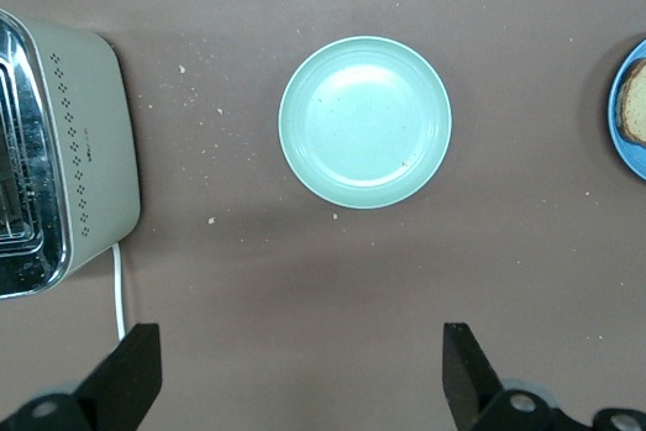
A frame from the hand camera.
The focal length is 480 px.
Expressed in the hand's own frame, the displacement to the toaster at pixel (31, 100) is 0.236 m to the left, 0.084 m up and 0.230 m forward.
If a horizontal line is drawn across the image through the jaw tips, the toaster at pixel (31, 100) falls above it.
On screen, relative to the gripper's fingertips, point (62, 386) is lower.
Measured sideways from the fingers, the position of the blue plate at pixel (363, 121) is 0.045 m to the right.
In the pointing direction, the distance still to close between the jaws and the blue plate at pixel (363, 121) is 0.410 m.
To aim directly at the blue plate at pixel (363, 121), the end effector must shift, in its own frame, up.
